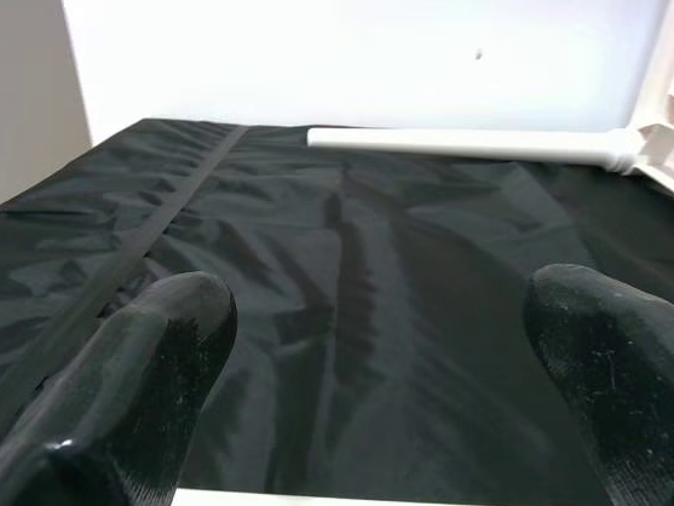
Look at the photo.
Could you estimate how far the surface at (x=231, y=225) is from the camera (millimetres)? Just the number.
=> 361
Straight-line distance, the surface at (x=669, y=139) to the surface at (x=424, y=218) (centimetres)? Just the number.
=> 25.9
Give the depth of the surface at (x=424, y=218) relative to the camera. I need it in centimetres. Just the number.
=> 38.9
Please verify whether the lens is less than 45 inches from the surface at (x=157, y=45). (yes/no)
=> Yes.
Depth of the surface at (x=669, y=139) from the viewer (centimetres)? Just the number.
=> 45.4
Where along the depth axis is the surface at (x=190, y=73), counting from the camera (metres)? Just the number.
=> 0.576
